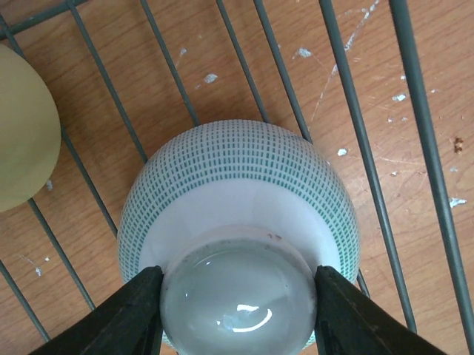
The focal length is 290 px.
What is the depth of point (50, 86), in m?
0.143
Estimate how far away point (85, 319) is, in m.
0.060
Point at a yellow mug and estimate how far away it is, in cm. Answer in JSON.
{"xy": [22, 140], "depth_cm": 11.1}
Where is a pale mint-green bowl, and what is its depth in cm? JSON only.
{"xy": [237, 185], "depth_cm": 9.1}
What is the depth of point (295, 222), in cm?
9.2
